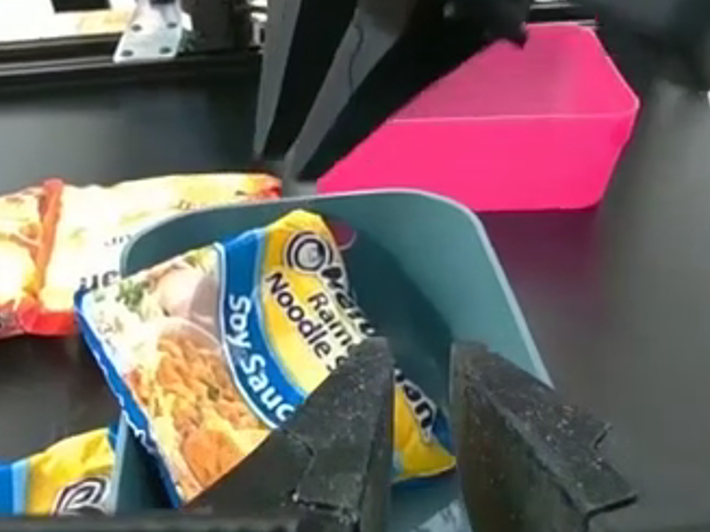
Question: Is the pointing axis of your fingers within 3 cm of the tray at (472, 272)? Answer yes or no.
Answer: no

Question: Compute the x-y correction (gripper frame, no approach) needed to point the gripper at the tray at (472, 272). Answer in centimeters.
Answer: 3.5 cm to the right / 5.2 cm down

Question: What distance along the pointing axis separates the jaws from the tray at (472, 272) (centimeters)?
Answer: 16.7 cm

